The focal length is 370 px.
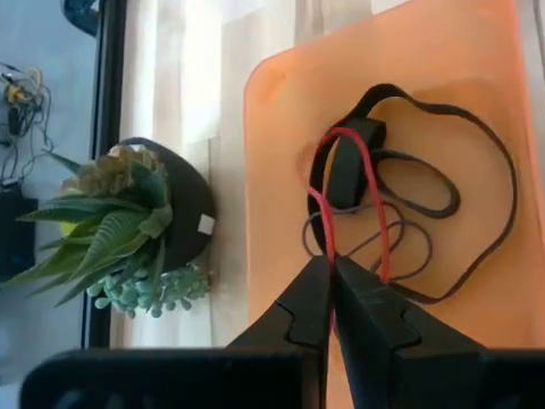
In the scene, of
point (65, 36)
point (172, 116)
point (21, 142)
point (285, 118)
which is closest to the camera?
point (285, 118)

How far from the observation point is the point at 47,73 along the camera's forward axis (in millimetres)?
2429

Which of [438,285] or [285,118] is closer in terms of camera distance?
[438,285]

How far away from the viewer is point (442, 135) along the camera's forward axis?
0.638 ft

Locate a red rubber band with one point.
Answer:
(374,190)

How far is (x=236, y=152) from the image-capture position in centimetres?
28.7

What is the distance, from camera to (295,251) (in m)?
0.210

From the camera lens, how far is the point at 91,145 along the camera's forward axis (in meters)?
0.377

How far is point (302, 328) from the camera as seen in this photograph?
2.50 inches

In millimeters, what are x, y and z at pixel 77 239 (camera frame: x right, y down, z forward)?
(-100, 18, 196)

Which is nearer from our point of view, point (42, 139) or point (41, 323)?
point (41, 323)

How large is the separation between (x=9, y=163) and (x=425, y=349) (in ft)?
10.293

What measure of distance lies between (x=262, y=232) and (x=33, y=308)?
2489mm

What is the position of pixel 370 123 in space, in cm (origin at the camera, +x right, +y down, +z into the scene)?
(5.6, -4.6, 20.4)

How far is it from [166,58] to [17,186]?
265.0 cm

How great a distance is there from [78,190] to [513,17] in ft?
0.824

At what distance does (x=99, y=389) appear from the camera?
1.45 inches

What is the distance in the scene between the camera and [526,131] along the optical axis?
173 millimetres
